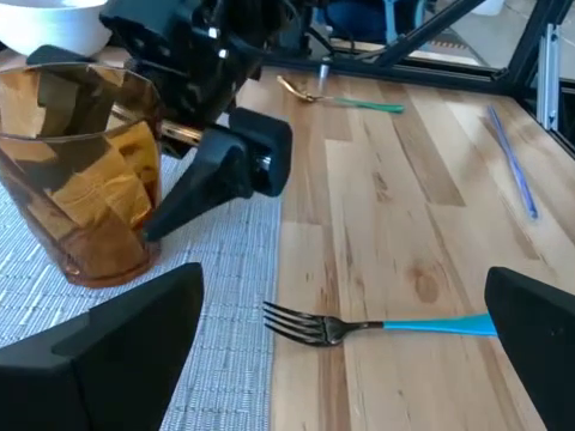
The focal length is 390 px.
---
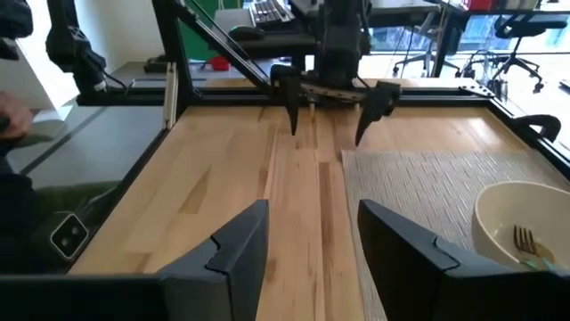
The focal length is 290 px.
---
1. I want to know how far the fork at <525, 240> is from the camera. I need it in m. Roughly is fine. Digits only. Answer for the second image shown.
0.36
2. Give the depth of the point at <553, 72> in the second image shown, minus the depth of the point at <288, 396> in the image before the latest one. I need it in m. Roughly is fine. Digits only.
2.62
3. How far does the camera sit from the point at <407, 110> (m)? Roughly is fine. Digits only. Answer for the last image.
0.68
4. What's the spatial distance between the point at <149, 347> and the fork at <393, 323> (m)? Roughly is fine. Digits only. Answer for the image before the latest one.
0.20
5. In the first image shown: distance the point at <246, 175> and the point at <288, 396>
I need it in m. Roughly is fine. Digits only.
0.14
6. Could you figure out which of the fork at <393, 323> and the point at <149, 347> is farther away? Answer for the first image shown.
fork at <393, 323>
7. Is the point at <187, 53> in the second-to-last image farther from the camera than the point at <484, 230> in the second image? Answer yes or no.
No.
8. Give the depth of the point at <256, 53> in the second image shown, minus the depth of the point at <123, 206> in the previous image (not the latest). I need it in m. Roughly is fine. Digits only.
0.73
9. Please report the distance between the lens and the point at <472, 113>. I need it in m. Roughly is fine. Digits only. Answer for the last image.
0.66
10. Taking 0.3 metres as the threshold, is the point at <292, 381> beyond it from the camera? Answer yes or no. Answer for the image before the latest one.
No.
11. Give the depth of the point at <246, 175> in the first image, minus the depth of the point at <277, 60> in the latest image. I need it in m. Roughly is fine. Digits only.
-0.72
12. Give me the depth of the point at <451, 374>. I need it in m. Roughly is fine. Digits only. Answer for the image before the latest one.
0.23
